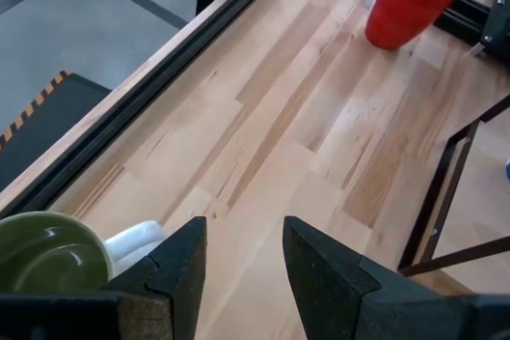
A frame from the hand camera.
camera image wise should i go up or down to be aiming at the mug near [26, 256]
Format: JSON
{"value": "down"}
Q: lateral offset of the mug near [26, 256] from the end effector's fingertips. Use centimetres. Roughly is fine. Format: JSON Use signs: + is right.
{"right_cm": -16}
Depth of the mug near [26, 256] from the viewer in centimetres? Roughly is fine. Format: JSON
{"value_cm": 24}
